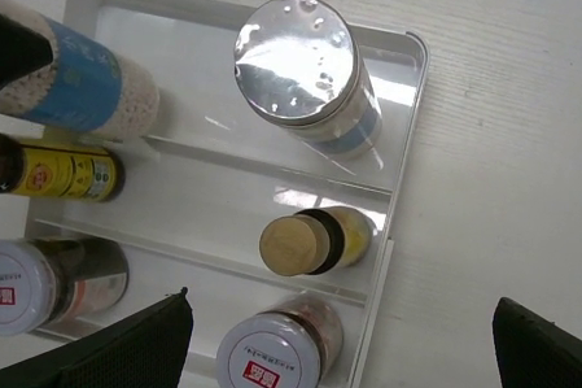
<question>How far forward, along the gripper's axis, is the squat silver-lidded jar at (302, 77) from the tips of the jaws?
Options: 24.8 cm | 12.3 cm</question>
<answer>12.3 cm</answer>
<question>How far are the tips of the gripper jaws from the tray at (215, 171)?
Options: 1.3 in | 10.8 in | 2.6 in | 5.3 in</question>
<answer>10.8 in</answer>
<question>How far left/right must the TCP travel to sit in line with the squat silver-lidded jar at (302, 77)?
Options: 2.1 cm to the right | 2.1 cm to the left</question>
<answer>2.1 cm to the left</answer>
